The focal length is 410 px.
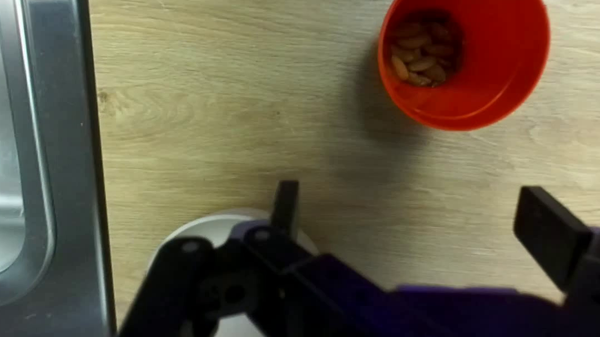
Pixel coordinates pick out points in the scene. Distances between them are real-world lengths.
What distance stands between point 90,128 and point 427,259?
1.019 feet

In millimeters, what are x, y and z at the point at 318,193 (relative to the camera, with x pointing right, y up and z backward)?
(16, -21, -347)

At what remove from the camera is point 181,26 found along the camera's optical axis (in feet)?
1.064

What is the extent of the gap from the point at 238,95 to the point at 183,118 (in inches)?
2.04

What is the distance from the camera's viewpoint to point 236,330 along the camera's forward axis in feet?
1.201

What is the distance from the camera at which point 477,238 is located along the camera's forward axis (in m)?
0.338

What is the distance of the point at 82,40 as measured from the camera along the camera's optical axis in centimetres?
33.8

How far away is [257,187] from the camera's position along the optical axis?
0.354 metres

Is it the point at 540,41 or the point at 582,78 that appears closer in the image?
the point at 540,41

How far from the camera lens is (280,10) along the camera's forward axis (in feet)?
1.017

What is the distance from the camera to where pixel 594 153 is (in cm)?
30.4

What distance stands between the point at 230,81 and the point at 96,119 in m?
0.125

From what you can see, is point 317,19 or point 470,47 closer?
point 470,47

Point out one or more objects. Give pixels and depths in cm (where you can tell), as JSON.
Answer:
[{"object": "bowl", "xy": [206, 231]}, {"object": "cup", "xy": [512, 43], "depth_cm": 21.5}]

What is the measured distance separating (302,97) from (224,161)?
87 millimetres

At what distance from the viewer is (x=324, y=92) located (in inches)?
12.70

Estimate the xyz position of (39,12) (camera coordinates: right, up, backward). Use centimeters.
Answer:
(-20.8, 12.5, -33.6)

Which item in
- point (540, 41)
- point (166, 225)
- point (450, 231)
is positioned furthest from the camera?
point (166, 225)
